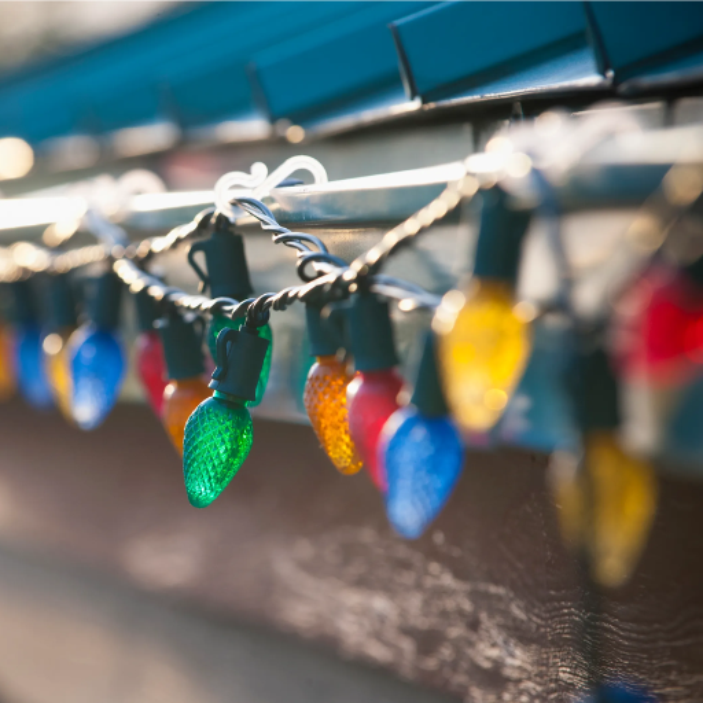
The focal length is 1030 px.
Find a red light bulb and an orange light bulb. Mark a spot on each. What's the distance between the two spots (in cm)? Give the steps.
Red light bulb: at (372, 415), depth ≈ 25.6 cm
Orange light bulb: at (331, 412), depth ≈ 27.2 cm
Difference across the image ≈ 1.1 cm
Depth difference = 27.2 - 25.6 = 1.6 cm
Straight-line distance = sqrt(difference across the image^2 + depth difference^2) = sqrt(1.1^2 + 1.6^2) = 1.9 cm
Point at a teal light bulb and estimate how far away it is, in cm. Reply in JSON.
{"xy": [214, 446], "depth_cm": 25.8}
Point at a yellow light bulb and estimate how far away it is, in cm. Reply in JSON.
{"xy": [607, 507], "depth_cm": 22.7}
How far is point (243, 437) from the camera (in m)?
0.26
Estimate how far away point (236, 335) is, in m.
0.26
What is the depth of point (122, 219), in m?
0.36
